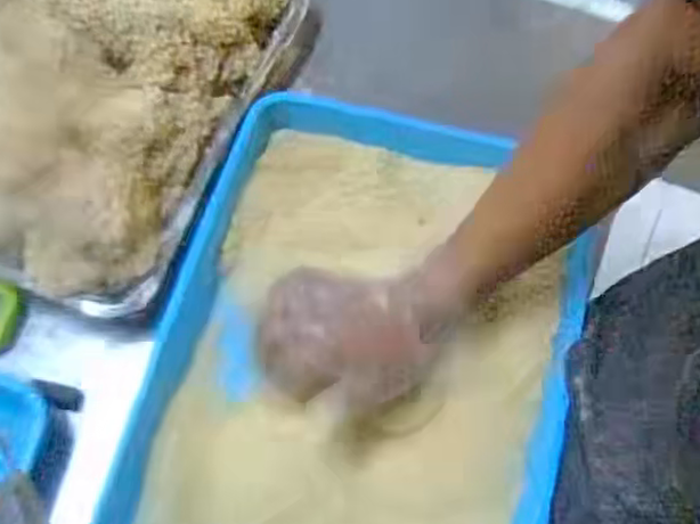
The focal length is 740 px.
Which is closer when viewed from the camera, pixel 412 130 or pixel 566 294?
pixel 566 294

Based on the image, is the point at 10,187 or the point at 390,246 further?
the point at 390,246

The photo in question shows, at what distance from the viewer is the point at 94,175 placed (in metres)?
0.566

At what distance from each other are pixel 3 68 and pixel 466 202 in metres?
0.394

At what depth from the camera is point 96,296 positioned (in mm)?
577

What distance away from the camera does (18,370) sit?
576 mm

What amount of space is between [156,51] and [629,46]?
0.363 metres

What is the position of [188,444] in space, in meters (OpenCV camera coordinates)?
(-0.122, 0.138, 0.553)

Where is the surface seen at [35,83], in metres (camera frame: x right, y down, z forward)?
(-0.245, -0.138, 0.582)

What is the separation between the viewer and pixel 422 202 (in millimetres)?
645

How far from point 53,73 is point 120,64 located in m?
0.053

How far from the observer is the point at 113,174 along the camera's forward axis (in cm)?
57.2

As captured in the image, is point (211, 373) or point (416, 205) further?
point (416, 205)

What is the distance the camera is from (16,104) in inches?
22.85

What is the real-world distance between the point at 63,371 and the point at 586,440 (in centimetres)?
39.8

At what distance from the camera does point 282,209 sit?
629 mm

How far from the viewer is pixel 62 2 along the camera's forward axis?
1.949 ft

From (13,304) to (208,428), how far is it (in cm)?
19.2

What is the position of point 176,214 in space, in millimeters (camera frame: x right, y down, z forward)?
(-142, -38, 609)

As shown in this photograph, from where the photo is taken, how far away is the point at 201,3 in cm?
64.1

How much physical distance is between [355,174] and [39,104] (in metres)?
0.259
